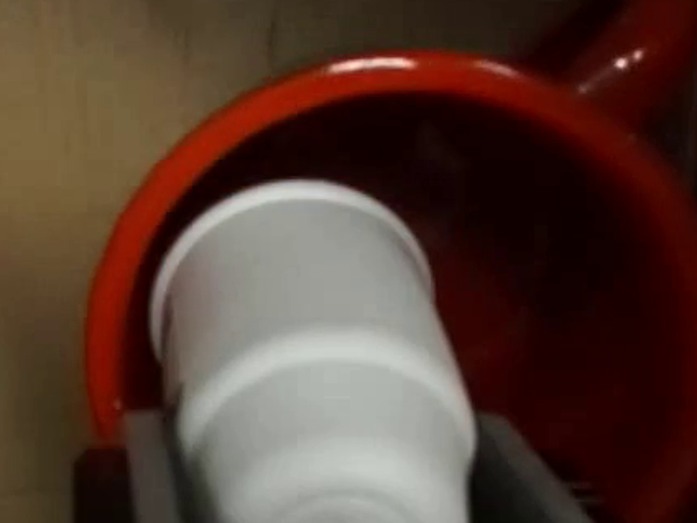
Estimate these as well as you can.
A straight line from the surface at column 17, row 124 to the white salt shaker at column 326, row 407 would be 13.0cm long.
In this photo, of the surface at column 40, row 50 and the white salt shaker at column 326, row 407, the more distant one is the surface at column 40, row 50.
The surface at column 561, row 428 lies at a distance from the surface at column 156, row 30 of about 10.8cm.
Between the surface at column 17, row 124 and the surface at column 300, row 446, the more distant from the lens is the surface at column 17, row 124.
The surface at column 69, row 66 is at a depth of 24.3cm.
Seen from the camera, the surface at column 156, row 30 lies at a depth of 24.2cm.
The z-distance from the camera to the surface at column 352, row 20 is 24.4cm.
